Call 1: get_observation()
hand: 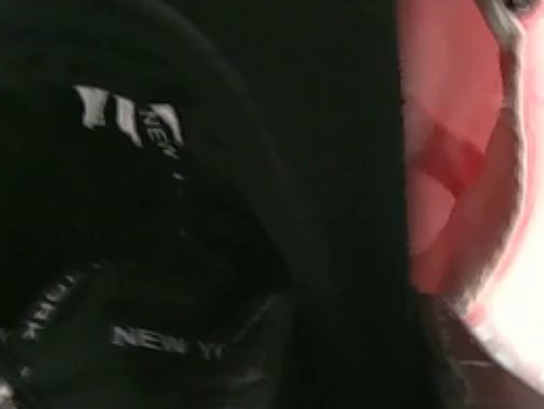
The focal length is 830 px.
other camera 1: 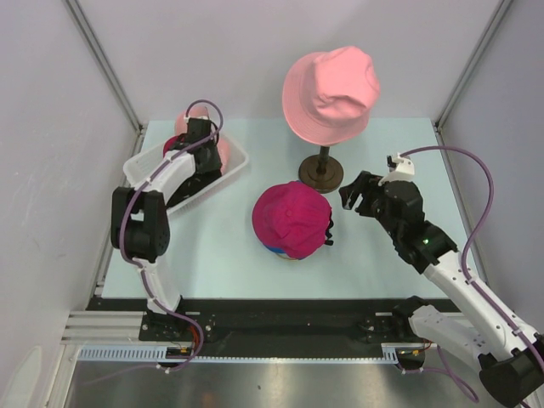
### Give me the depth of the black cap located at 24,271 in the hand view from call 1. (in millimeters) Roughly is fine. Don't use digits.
One hundred seventy-one millimetres.

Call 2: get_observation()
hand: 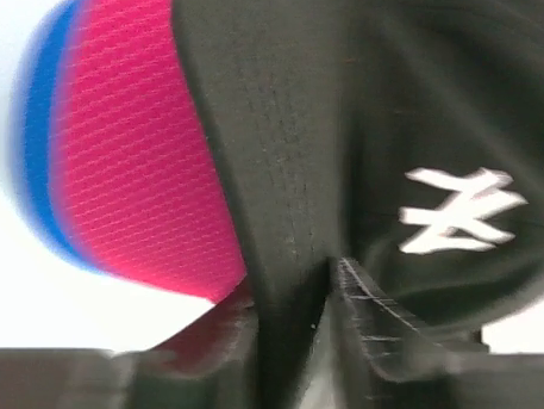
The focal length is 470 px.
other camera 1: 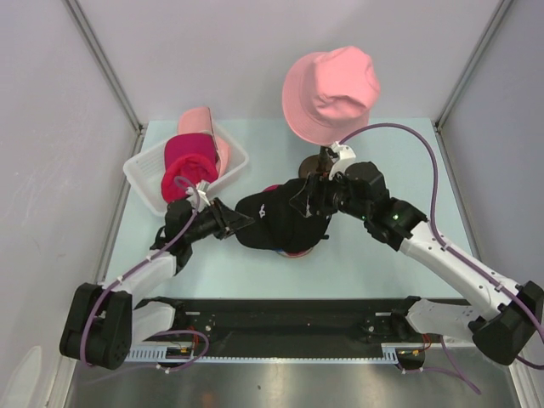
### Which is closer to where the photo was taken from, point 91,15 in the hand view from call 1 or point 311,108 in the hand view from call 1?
Point 311,108 in the hand view from call 1.

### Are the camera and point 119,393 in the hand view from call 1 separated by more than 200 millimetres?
No.

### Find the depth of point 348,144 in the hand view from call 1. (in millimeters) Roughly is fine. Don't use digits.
One hundred thirty-seven millimetres.

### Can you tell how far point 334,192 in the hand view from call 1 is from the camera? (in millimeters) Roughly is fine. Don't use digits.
One hundred thirty-six millimetres.

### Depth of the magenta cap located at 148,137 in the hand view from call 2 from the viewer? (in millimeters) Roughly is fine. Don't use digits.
One hundred eighty-five millimetres.

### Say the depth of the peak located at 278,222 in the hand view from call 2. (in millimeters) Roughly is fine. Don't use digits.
One hundred twenty-five millimetres.

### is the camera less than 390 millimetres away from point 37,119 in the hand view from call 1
Yes.

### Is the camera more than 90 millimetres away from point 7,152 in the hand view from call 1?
Yes.

